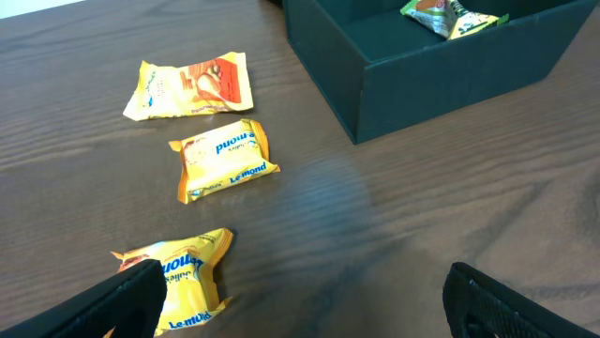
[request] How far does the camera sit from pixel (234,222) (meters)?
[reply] ~0.228 m
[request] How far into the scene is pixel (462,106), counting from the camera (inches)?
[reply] ~10.8 in
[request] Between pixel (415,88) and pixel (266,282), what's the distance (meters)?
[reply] ~0.177 m
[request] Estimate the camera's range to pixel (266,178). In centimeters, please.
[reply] ~24.9 cm
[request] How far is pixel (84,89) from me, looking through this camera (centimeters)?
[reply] ~34.1 cm
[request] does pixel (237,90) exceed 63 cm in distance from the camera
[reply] nope
